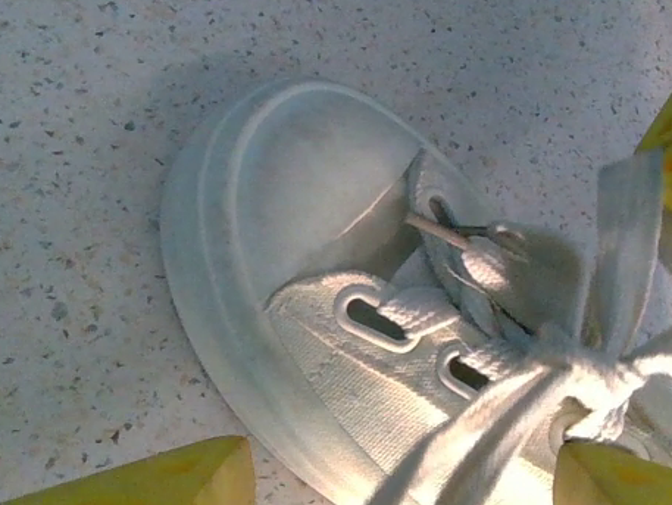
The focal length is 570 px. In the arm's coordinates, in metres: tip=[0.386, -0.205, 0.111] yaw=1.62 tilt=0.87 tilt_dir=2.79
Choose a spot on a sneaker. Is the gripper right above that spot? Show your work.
Sneaker: at (294, 203)
Going straight down, the gripper lands at: (295, 461)
Offset right in the picture ≈ -0.010 m
Offset up in the picture ≈ 0.064 m
Picture right, in the arm's axes = (cos(yaw), sin(yaw)) = (cos(1.62), sin(1.62)) = (-0.049, 0.999)
Picture up, in the arm's axes = (-sin(yaw), cos(yaw)) = (-0.999, -0.049)
Move = offset right × picture right + offset up × picture up = -0.010 × (-0.049, 0.999) + 0.064 × (-0.999, -0.049) = (-0.063, -0.013) m
Target = tip + move = (0.386, -0.205) + (-0.063, -0.013) = (0.323, -0.218) m
Distance to move = √((-0.063)² + (-0.013)²) = 0.064 m
Lined up (within 0.02 m)? 0.064 ≥ 0.02, so no
